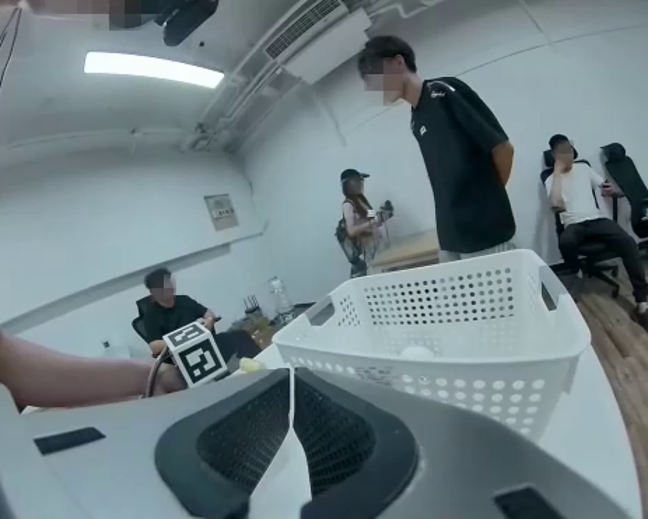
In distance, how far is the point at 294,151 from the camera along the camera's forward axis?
283.1cm

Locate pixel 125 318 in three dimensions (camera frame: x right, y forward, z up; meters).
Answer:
(-2.235, 1.746, -0.664)

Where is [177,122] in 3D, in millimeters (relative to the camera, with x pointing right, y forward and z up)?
(-1848, 2116, 1840)

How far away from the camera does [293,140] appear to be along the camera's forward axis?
2787 mm

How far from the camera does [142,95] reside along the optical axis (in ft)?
5.01

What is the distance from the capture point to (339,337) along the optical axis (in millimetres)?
411

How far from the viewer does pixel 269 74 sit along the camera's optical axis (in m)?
2.05

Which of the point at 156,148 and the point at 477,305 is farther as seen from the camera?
the point at 156,148

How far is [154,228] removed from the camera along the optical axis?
214.9 cm

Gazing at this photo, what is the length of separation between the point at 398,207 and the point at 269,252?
223.8 cm

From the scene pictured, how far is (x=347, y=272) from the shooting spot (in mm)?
2952

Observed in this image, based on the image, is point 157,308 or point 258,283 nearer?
point 157,308

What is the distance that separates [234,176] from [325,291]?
243.9 centimetres

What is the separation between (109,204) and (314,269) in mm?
2900

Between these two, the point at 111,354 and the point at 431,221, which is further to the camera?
the point at 431,221

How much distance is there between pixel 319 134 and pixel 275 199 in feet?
3.94

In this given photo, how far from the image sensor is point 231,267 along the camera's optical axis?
3004mm

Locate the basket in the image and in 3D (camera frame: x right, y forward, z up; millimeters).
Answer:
(456,329), at (258, 373, -130)
